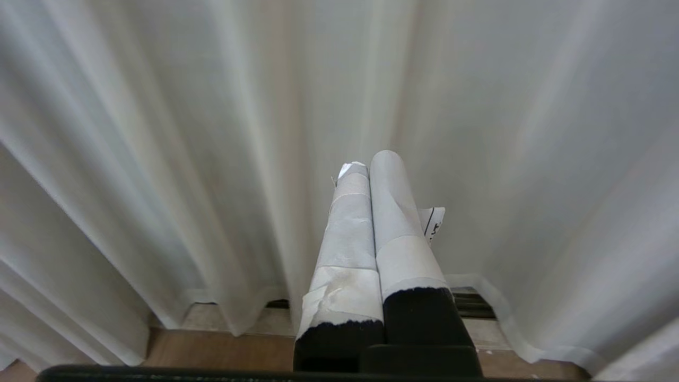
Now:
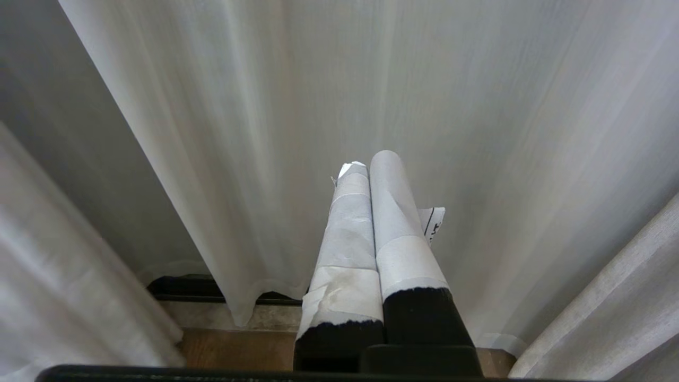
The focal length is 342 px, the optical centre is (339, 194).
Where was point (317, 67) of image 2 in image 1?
[414, 66]
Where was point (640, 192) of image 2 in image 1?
out of view
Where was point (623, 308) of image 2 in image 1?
out of view
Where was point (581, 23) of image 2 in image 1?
out of view
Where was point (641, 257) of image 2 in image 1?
out of view
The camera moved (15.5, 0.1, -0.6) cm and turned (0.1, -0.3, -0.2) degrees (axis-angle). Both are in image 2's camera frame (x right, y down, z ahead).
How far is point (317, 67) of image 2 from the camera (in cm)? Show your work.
Same point in image 1: (414, 66)
Lens distortion: small
Corrected for the turn = (414, 66) rotated by (-0.1, 0.3, 0.2) degrees = (416, 67)
Parallax in x = 416 - 317 = 99 px
Pixels from centre = 416 - 339 = 77 px
Depth = (focal length * move right - pixels from centre * move ahead) / parallax = (342 * 15.5 - 77 * (-0.6)) / 99 = (5301 - (-46.2)) / 99 = 5347.2 / 99 = 54.0 cm
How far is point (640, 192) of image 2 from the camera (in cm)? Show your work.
Same point in image 1: out of view, so can't triangulate
Depth ~ 57.0 cm
